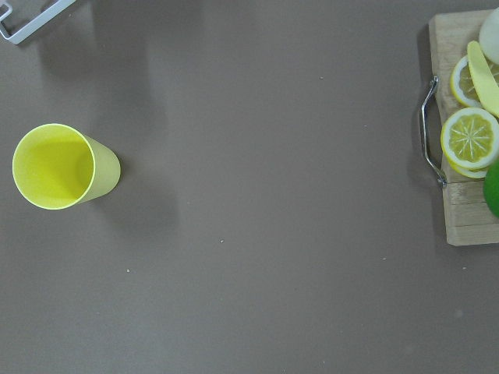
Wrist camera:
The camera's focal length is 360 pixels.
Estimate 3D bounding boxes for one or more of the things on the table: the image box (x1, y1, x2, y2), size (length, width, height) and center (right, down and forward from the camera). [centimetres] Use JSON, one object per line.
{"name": "yellow cup", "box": [12, 124, 121, 210], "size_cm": [7.5, 7.4, 8.2], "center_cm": [-17.2, -1.9, 36.1]}

